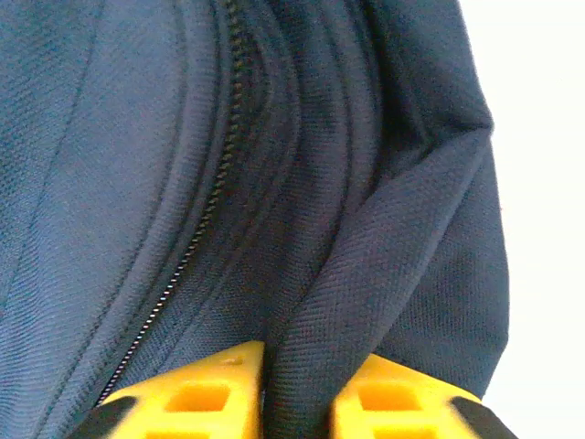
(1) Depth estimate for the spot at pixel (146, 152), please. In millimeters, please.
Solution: 78 mm
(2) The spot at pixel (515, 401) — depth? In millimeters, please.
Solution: 105 mm
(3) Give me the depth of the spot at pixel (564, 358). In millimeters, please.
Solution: 98 mm
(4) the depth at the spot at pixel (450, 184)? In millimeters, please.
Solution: 81 mm
